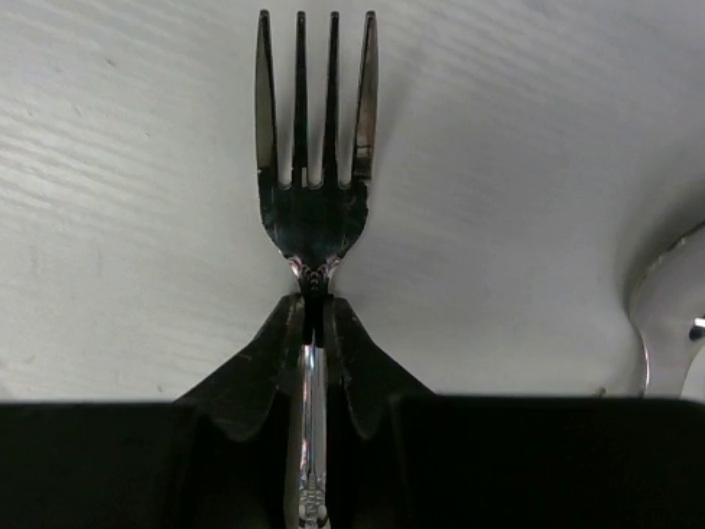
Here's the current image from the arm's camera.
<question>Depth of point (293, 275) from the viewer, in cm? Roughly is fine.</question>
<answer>14 cm</answer>
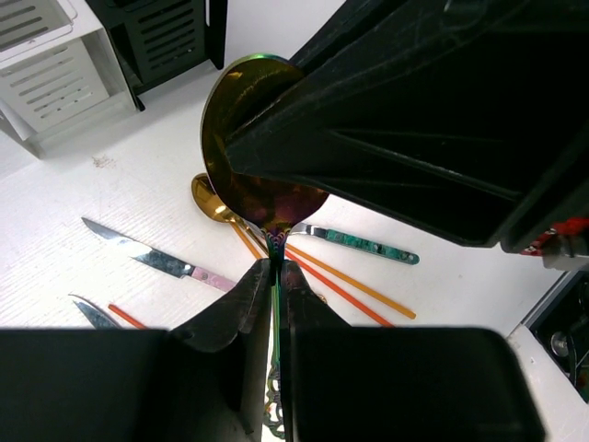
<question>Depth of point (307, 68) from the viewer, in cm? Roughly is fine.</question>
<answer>9 cm</answer>
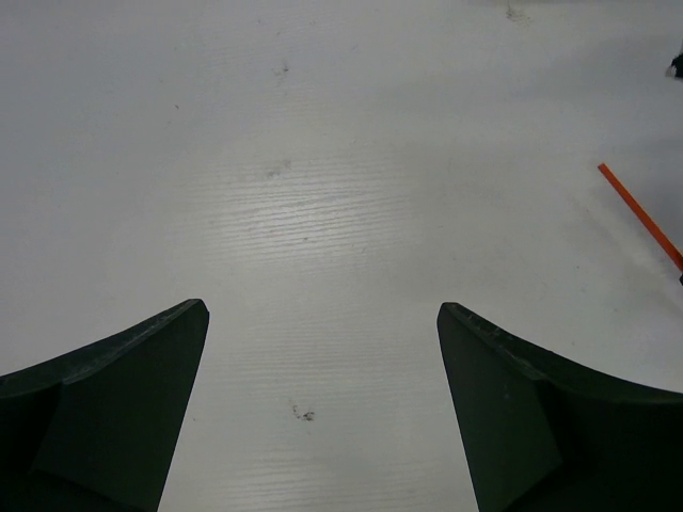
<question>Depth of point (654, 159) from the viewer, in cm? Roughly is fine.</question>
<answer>31 cm</answer>
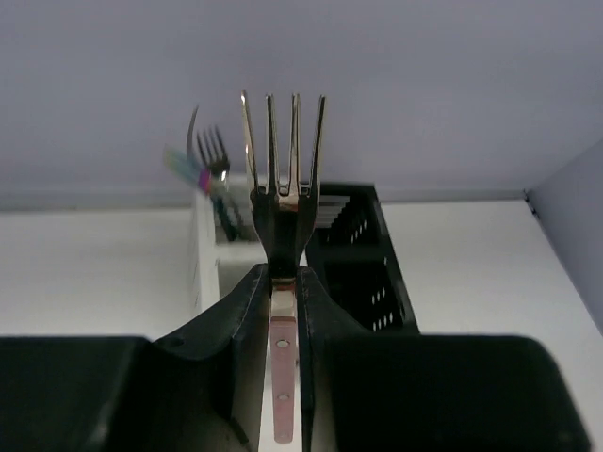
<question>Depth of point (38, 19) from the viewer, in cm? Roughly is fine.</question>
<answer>29 cm</answer>
